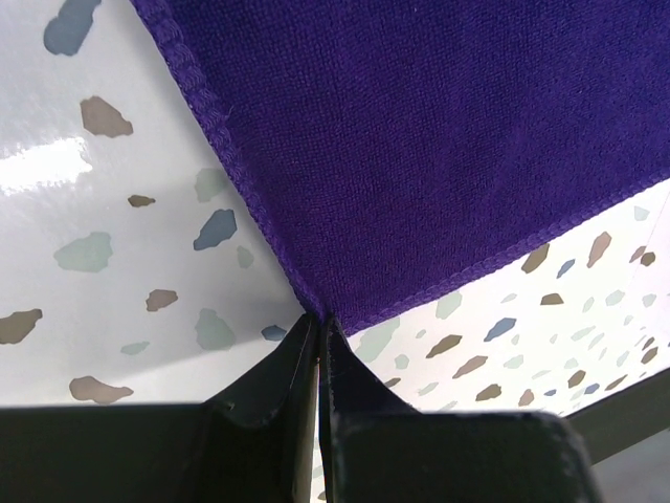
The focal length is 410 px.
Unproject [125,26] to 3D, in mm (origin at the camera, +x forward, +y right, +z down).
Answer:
(86, -46, -48)

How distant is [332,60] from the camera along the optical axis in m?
0.106

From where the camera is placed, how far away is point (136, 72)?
0.091m

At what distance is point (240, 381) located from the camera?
8.6 centimetres

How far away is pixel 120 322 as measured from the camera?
125 millimetres

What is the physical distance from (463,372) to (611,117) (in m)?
0.135

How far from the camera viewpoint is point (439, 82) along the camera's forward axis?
11.9cm

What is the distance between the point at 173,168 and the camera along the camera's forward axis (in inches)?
4.15

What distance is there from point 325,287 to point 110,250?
6.9 cm

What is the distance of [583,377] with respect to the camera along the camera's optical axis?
0.900 feet

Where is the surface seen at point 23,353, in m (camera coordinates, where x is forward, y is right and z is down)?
(0.120, -0.094, 0.029)

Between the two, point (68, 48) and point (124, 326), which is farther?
point (124, 326)

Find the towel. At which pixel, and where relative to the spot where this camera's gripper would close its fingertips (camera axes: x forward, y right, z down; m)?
[440,136], offset (-0.019, 0.039, -0.062)

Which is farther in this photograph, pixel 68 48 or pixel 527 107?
pixel 527 107

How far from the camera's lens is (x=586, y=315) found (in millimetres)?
227

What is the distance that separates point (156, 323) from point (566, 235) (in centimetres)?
16.9

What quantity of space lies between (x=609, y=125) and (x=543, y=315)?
0.328 feet

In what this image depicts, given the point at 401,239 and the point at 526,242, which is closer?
the point at 401,239
